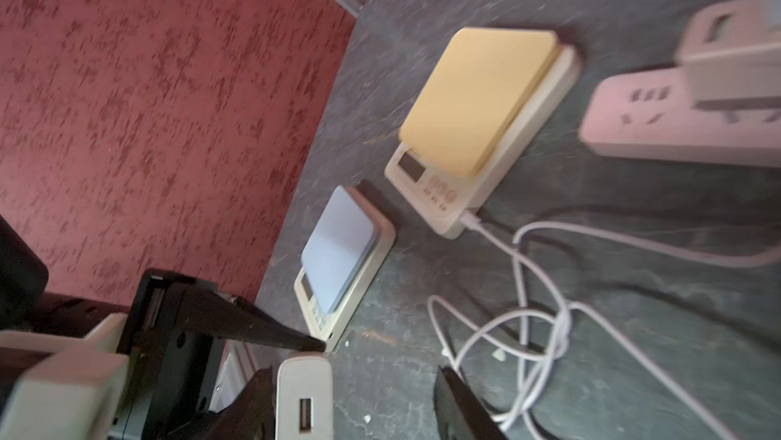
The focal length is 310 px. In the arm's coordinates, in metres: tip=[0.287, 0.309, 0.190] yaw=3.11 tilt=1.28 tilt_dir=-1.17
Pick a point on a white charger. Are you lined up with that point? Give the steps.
White charger: pixel (305, 378)
Where the gripper would land if it went straight down: (592, 413)
Offset right in the image ≈ -0.056 m
Offset up in the image ≈ 0.009 m
Image right, in the arm's axes = (cos(yaw), sin(yaw)) = (cos(3.11), sin(3.11)) = (-1.000, 0.032)
Image up, in the arm's axes = (-sin(yaw), cos(yaw)) = (-0.032, -1.000)
Move = offset right × image right + offset up × image up = -0.056 × (-1.000, 0.032) + 0.009 × (-0.032, -1.000) = (0.056, -0.011) m
New position = tip + move = (0.287, 0.309) + (0.056, -0.011) = (0.343, 0.298) m
Distance to move = √(0.056² + (-0.011)²) = 0.057 m
Lined up (within 0.02 m)? 0.057 ≥ 0.02, so no
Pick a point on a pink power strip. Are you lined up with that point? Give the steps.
Pink power strip: pixel (643, 119)
Where the gripper would land if it went straight down: (592, 413)
Offset right in the image ≈ 0.089 m
Offset up in the image ≈ 0.134 m
Image right, in the arm's axes = (cos(yaw), sin(yaw)) = (cos(3.11), sin(3.11)) = (-1.000, 0.032)
Image up, in the arm's axes = (-sin(yaw), cos(yaw)) = (-0.032, -1.000)
Move = offset right × image right + offset up × image up = 0.089 × (-1.000, 0.032) + 0.134 × (-0.032, -1.000) = (-0.093, -0.131) m
New position = tip + move = (0.287, 0.309) + (-0.093, -0.131) = (0.194, 0.178) m
Distance to move = √((-0.093)² + (-0.131)²) = 0.161 m
Lined up (within 0.02 m)? 0.161 ≥ 0.02, so no
